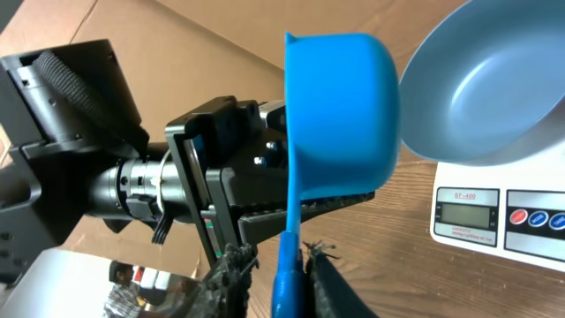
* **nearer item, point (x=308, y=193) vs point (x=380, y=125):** point (x=380, y=125)
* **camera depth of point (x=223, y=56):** 95.0 cm
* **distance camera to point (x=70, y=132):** 17.2 cm
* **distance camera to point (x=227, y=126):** 16.8 cm
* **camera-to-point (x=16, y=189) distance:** 18.4 cm
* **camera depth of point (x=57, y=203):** 18.7 cm
